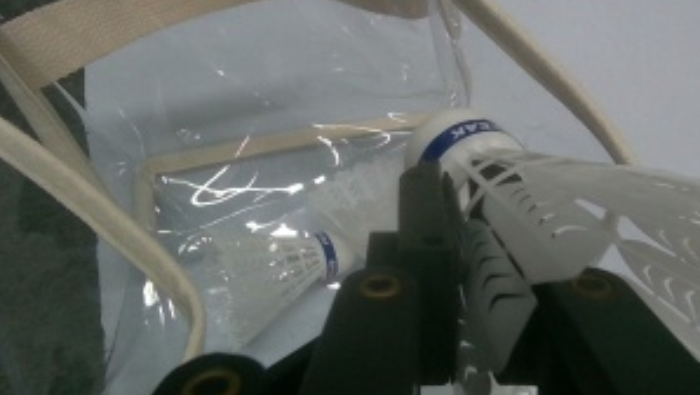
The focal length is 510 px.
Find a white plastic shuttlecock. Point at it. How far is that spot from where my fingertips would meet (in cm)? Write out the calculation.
Where the fingertips would meet: at (450, 208), depth ≈ 11.4 cm
White plastic shuttlecock: at (252, 271), depth ≈ 24.1 cm
Ahead = object depth - fingertip depth = 24.1 - 11.4 = 12.7 cm
Right of the fingertips ≈ -8.3 cm
Down from the fingertips ≈ 3.9 cm
Distance = sqrt(ahead^2 + right^2 + down^2) = sqrt(12.7^2 + (-8.3)^2 + 3.9^2) = 15.7 cm
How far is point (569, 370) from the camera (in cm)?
6.5
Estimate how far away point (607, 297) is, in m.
0.071
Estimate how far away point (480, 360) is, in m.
0.079
